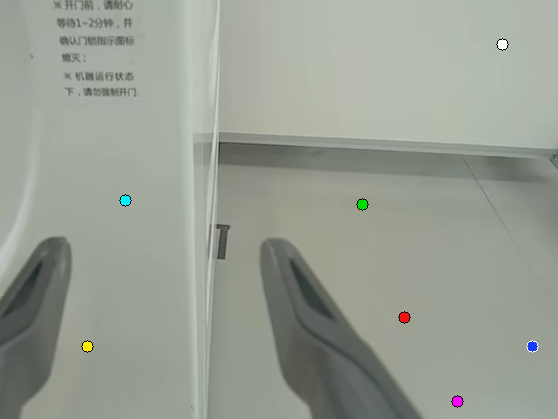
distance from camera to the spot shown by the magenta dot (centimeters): 59
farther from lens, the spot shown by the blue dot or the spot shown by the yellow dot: spot shown by the blue dot
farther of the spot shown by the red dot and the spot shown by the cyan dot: spot shown by the red dot
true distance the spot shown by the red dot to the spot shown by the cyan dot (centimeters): 54
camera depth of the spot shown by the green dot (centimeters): 86
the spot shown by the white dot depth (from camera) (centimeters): 78
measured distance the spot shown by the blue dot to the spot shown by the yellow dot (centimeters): 58
